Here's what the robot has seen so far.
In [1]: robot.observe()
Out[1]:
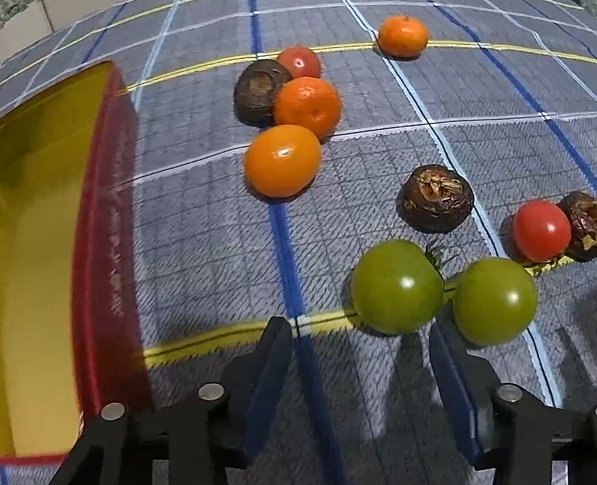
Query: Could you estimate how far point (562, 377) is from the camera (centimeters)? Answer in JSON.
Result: {"answer_cm": 11.5}
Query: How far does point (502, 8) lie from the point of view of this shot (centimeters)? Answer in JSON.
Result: {"answer_cm": 31.9}
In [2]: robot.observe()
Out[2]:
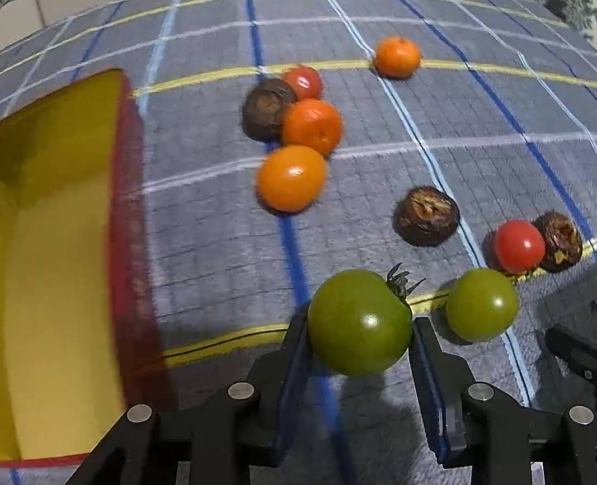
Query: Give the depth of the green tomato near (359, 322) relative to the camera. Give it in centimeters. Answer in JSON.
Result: {"answer_cm": 10.3}
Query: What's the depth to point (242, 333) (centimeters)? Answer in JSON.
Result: {"answer_cm": 16.1}
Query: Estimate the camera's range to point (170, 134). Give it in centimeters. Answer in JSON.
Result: {"answer_cm": 23.1}
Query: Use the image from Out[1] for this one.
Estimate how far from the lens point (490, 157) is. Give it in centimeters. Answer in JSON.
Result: {"answer_cm": 18.4}
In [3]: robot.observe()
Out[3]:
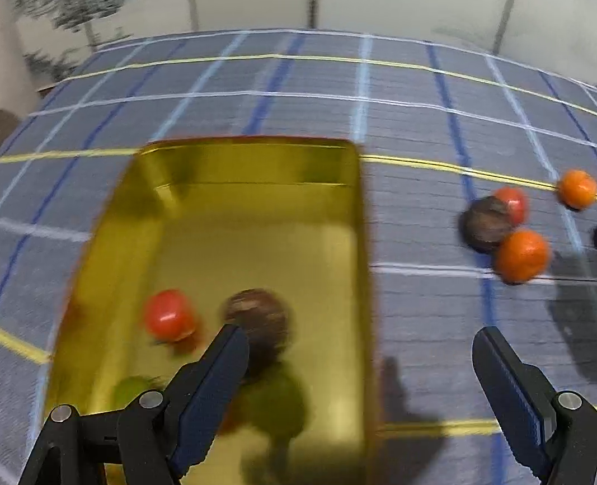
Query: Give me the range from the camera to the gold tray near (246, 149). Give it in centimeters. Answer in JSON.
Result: {"answer_cm": 24.9}
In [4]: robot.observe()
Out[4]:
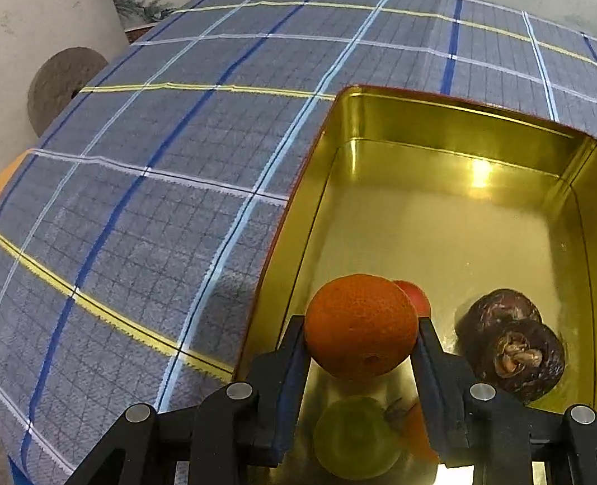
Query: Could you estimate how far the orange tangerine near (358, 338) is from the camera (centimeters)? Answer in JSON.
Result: {"answer_cm": 9.6}
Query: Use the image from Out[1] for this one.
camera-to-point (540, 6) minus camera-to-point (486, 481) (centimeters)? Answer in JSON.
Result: {"answer_cm": 24.6}
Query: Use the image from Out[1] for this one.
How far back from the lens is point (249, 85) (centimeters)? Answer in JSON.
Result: {"answer_cm": 19.5}
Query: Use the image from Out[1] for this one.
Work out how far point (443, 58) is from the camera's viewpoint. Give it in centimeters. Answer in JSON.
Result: {"answer_cm": 24.1}
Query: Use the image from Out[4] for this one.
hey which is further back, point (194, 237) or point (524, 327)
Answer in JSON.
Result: {"answer": "point (194, 237)"}
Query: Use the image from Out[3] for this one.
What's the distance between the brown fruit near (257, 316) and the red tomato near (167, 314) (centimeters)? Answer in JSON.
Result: {"answer_cm": 5.4}
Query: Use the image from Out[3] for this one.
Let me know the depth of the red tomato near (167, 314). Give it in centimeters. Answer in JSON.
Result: {"answer_cm": 18.8}
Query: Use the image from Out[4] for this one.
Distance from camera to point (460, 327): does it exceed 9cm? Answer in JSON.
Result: {"answer": true}
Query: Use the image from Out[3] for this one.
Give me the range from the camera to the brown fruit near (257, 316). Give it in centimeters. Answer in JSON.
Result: {"answer_cm": 18.5}
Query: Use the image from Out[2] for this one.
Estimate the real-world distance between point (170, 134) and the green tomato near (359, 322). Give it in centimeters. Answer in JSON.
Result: {"answer_cm": 20.0}
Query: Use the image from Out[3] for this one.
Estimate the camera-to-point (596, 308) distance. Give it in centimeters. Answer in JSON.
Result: {"answer_cm": 19.0}
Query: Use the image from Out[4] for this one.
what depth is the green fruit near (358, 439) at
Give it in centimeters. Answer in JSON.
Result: {"answer_cm": 11.4}
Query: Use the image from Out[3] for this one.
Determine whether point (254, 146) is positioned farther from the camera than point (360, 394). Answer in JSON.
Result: {"answer": true}
